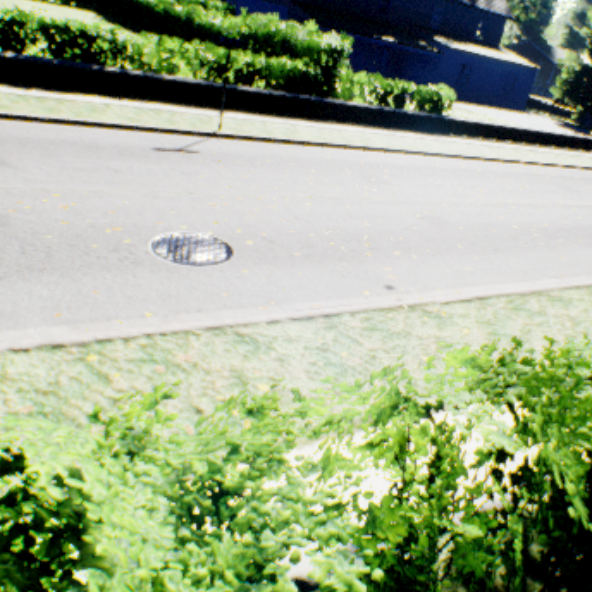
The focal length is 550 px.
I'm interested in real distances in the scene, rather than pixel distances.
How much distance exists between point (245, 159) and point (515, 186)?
8368 mm

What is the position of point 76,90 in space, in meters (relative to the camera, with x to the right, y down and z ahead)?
(-5.97, -5.79, 15.84)

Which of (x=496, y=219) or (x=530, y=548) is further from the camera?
(x=496, y=219)

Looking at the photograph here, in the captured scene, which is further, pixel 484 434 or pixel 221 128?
pixel 221 128

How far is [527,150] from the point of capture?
72.8ft

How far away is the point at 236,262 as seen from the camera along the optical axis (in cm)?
814

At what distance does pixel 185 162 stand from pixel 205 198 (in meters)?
2.18

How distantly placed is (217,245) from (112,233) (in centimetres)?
145

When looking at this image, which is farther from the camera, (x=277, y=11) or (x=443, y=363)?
(x=277, y=11)

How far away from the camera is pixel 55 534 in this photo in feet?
6.90

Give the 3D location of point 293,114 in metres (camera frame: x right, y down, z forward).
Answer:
(-0.02, -6.33, 18.70)

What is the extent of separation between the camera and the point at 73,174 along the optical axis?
1017 cm

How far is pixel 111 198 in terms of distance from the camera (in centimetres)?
946

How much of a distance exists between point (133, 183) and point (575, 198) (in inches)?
510

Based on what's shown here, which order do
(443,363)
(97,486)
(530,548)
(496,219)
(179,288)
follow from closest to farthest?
(97,486)
(530,548)
(443,363)
(179,288)
(496,219)

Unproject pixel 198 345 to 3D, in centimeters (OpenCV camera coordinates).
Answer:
(-96, 47, 603)

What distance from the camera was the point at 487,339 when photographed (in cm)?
704

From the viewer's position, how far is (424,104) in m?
21.3

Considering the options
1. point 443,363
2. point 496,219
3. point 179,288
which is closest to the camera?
point 443,363

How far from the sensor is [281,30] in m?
21.7

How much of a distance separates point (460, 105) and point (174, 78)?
944 inches

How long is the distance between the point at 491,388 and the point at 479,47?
44143 millimetres

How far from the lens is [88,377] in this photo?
5359 millimetres
